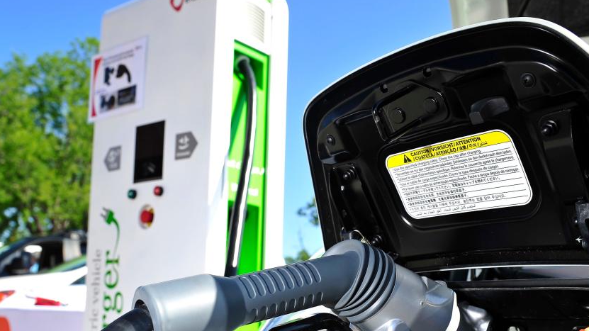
**Please tell me the depth of the open charge port lid as seen from the camera.**
1056 mm

**does the point at (x=515, y=132) sit further than 440 mm away from the lens
(yes/no)**
yes

**Along the viewing direction, how far away is the point at (x=564, y=226)?**
1073 mm

**distance camera the charging nozzle handle at (x=264, y=296)**
972 mm

**How far does the camera sit from the point at (x=483, y=299)?**
1191 mm

**Give me the range from the camera to the point at (x=463, y=106).**
1053 mm

